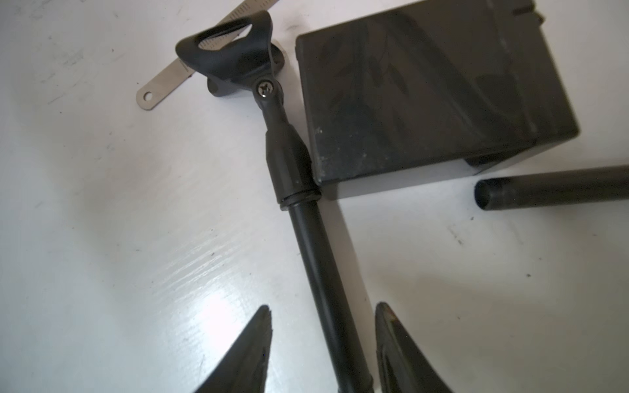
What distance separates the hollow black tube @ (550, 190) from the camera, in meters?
0.111 m.
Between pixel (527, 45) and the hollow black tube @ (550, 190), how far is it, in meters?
0.066 m.
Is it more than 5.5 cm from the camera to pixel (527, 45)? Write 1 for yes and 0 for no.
1
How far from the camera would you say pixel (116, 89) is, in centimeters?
16.9 cm.
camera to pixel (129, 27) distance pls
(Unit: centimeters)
17.9 cm.
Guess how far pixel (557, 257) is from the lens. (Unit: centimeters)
11.6 cm.
